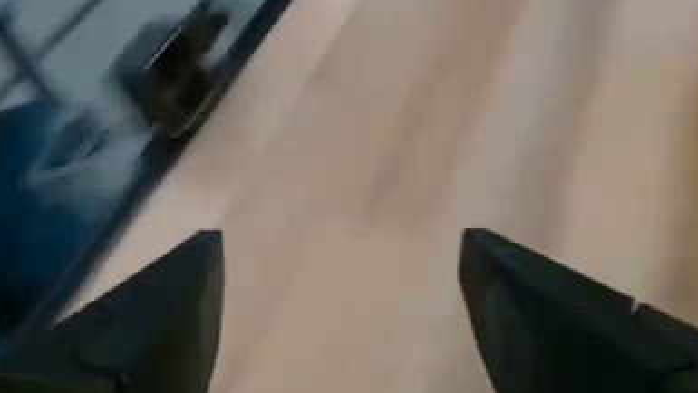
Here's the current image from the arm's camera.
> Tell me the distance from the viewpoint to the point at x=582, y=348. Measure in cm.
7.5
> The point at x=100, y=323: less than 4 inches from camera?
yes
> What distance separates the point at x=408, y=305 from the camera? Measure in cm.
23.1
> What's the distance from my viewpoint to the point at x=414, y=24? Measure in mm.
332
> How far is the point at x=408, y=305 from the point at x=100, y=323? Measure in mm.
174
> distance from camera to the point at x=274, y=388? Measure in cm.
22.1
